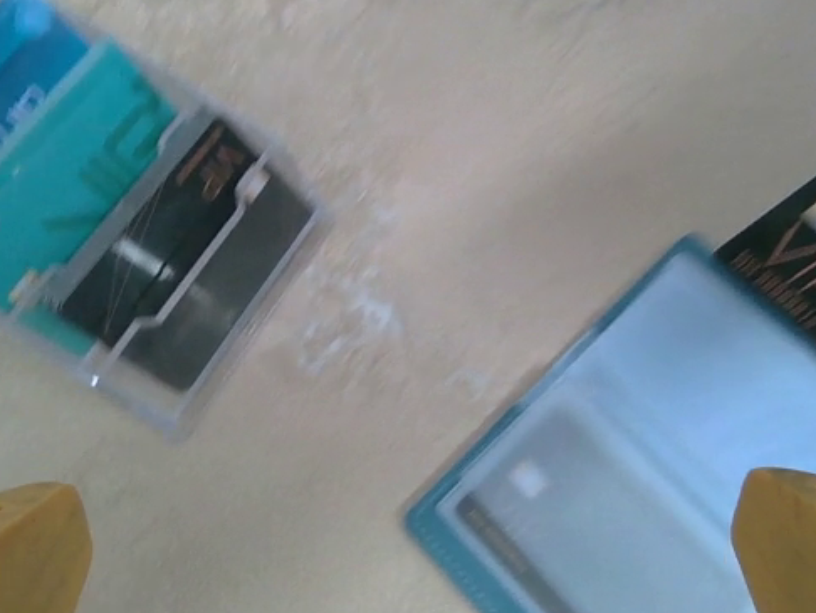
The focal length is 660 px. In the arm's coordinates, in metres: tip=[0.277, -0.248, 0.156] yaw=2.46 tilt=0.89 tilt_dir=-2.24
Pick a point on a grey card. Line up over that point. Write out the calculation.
Grey card: at (573, 513)
Spot straight below the gripper: (404, 542)
Gap right in the picture ≈ 0.056 m
Gap up in the picture ≈ 0.010 m
Picture right, in the arm's axes = (cos(yaw), sin(yaw)) = (cos(2.46), sin(2.46)) = (-0.777, 0.630)
Picture up, in the arm's axes = (-sin(yaw), cos(yaw)) = (-0.630, -0.777)
Move = gap right * picture right + gap up * picture up = 0.056 * (-0.777, 0.630) + 0.010 * (-0.630, -0.777) = (-0.050, 0.028) m
Target = tip + move = (0.277, -0.248) + (-0.050, 0.028) = (0.227, -0.220) m
Distance to move = sqrt((-0.050)^2 + 0.028^2) = 0.057 m
Lined up already (within 0.02 m)? 0.057 >= 0.02, so no
